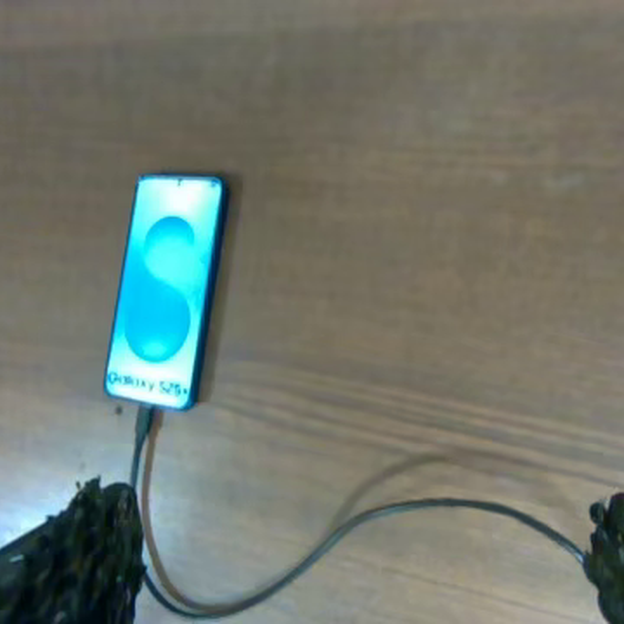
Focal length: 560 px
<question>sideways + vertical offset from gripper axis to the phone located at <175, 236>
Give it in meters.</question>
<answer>0.140 m left and 0.043 m down.</answer>
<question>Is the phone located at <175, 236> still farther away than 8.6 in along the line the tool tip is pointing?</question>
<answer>Yes.</answer>
